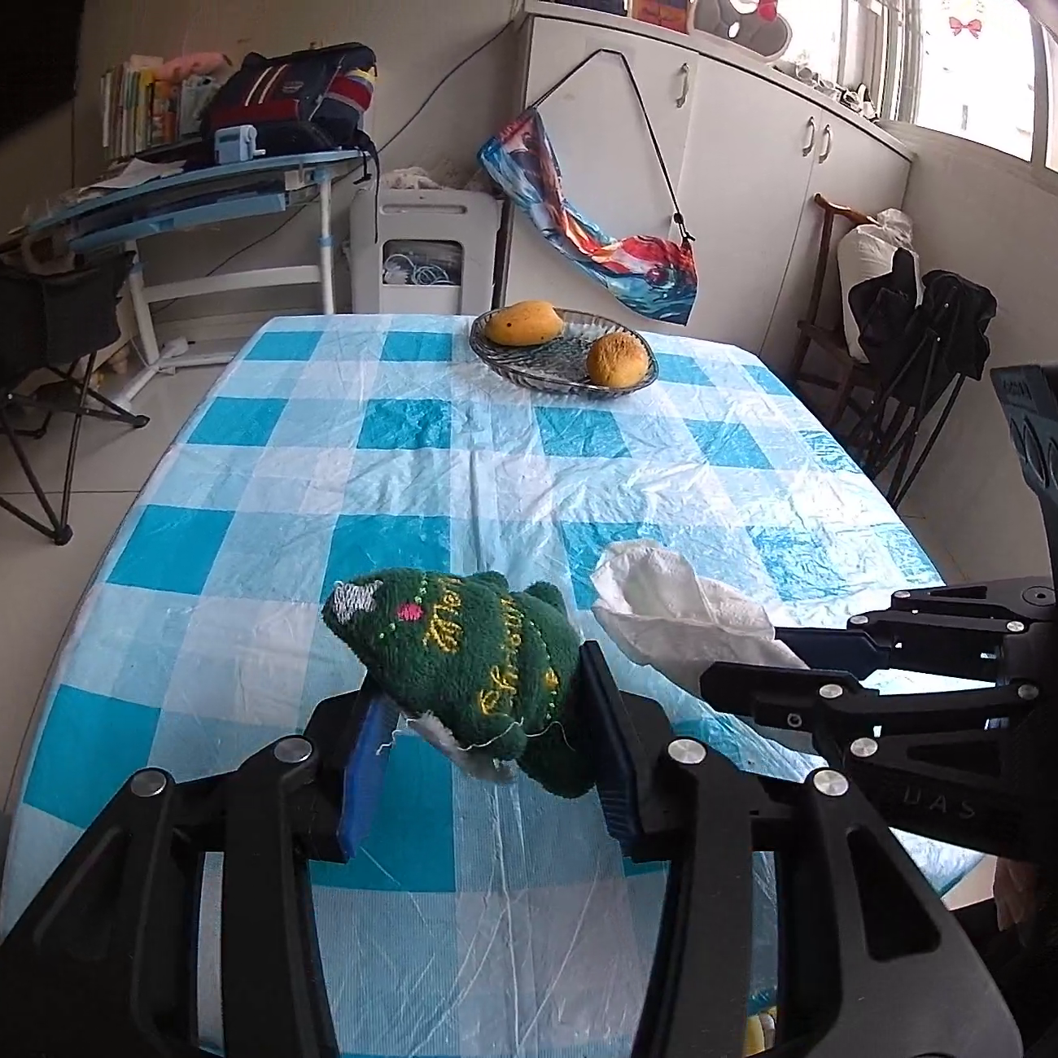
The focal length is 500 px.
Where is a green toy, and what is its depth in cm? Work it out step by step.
Location: (476, 659)
Opposite edges: (456, 760), (461, 577)
Size in the image = √((461 - 456)² + (760 - 577)²) = 183 px
Actual size ≈ 3.9 cm
Distance from the camera = focal length · actual size / size in the image = 500 · 3.9 / 183 = 10.7 cm
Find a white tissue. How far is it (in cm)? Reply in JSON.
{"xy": [679, 622], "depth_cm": 15.4}
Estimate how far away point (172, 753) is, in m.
0.14
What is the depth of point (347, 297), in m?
1.20
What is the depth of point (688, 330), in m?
1.23
